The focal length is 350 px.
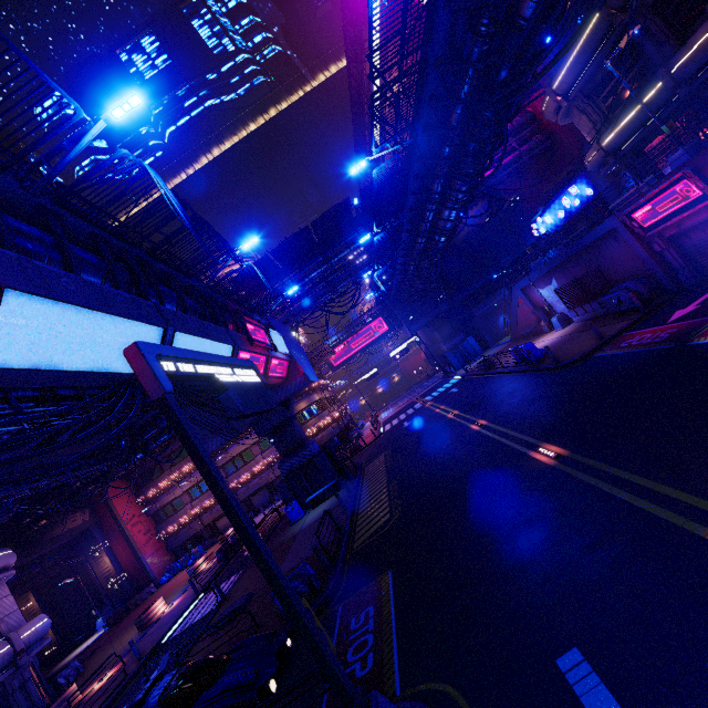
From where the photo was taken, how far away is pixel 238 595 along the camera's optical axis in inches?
666

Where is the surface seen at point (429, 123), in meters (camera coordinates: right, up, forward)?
(3.19, 9.71, 14.90)

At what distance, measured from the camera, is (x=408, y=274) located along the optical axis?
3453 centimetres

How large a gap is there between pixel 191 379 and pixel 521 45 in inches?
550

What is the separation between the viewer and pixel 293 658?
939cm

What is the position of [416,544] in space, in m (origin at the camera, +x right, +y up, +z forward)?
(1.91, -5.82, 10.80)

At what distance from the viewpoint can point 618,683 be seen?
4363 mm

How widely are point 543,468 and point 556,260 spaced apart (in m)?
17.9

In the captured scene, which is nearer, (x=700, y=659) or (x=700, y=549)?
(x=700, y=659)

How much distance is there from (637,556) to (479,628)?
2966 mm

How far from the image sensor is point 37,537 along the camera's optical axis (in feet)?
96.1

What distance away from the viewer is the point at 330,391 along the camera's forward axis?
185ft

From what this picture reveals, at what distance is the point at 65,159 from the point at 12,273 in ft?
11.4

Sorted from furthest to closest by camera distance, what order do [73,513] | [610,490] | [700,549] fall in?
1. [73,513]
2. [610,490]
3. [700,549]

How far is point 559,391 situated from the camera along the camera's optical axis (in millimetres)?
15172

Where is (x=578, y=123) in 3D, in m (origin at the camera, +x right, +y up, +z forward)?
(14.90, 15.34, 23.55)

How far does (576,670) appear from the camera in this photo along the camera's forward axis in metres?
4.79

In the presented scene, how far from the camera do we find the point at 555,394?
15062mm

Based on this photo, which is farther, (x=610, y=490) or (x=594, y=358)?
(x=594, y=358)

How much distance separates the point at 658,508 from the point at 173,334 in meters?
12.3

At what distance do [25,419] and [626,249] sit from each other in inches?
951

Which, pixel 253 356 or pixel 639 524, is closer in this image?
pixel 639 524

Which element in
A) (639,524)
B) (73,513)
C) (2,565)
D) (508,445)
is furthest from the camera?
(73,513)
